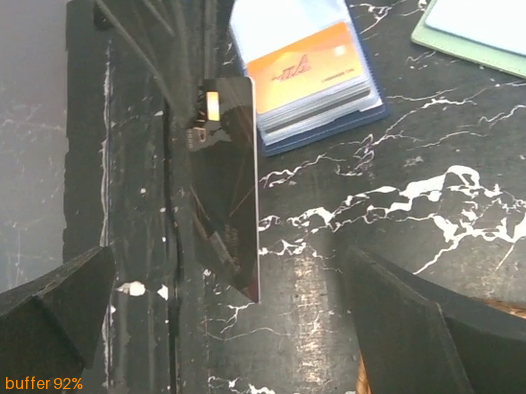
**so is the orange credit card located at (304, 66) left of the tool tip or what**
no

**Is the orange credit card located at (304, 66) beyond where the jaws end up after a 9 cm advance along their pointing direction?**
yes

